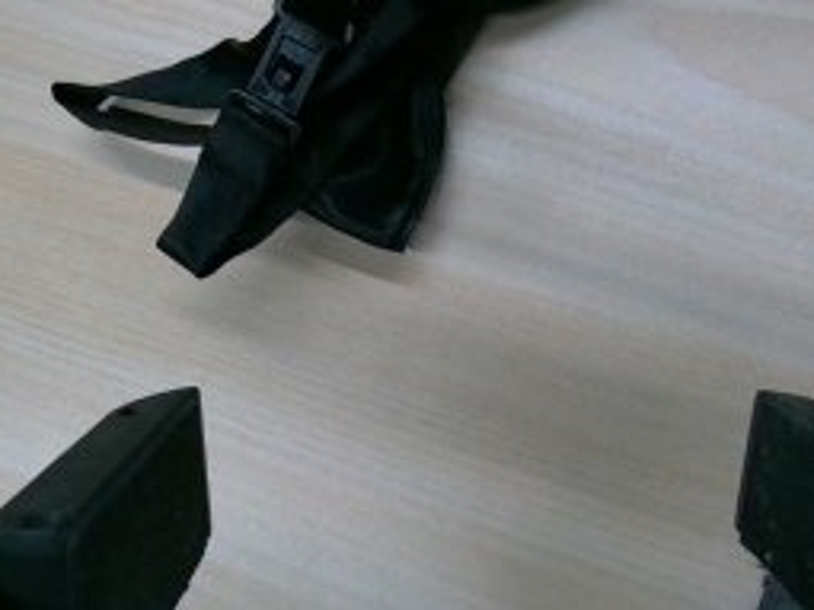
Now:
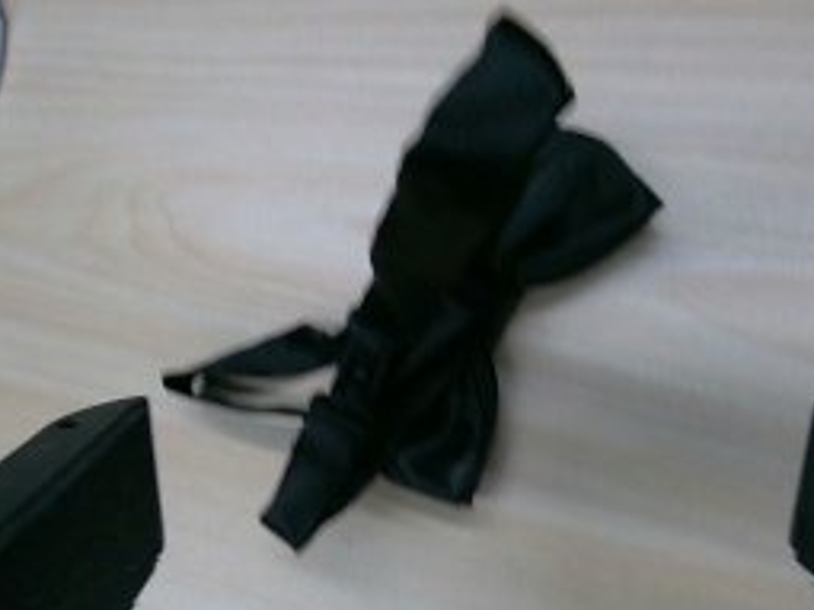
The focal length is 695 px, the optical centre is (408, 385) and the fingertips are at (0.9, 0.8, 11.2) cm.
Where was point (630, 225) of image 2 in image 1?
out of view
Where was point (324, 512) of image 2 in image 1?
[233, 241]
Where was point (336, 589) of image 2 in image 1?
[244, 346]
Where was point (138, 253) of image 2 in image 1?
out of view
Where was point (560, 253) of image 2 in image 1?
out of view
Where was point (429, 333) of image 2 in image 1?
[372, 32]
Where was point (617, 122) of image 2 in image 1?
out of view
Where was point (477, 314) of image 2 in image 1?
[430, 16]
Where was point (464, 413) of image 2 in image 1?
[405, 144]
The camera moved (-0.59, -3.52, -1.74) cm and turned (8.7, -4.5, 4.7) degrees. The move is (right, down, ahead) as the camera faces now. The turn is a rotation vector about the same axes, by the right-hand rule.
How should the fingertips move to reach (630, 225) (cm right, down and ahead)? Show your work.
Same point in image 1: out of view, so can't triangulate
Depth ≈ 16.9 cm
Right of the camera = (x − centre x) × depth / focal length = (630 − 408) × 16.9 / 695 = 5.4 cm
Down from the camera = (y − centre y) × depth / focal length = (225 − 385) × 16.9 / 695 = -3.9 cm
From the fingertips = (right, down, depth) − fingertips = (5.4, -3.9, 16.9) − (0.9, 0.8, 11.2) = (4.5, -4.7, 5.7) cm
If I closed now, would that point be between the fingertips? no
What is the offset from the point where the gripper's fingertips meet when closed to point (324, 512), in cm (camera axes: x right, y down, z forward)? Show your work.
Same point in image 1: (233, 241)
Lens distortion: small
Without the rotation = (233, 241) rotated by (-8.7, 4.5, -4.7) degrees = (286, 362)
Parallax in y = 362 − 512 = -150 px
Pixels from centre = 362 − 385 = -23 px
Depth = (focal length × move down − pixels from centre × move ahead) / parallax = (695 × (-3.52) − (-23) × (-1.74)) / (-150) = (-2446.4 − 40.02) / (-150) = -2486.42 / (-150) = 16.6 cm
Right of the camera = (x − centre x) × depth / focal length = (324 − 408) × 16.6 / 695 = -2.0 cm
Down from the camera = (y − centre y) × depth / focal length = (512 − 385) × 16.6 / 695 = 3.0 cm
From the fingertips = (right, down, depth) − fingertips = (-2.0, 3.0, 16.6) − (0.9, 0.8, 11.2) = (-2.9, 2.2, 5.4) cm
If I closed now, would that point be between the fingertips? no
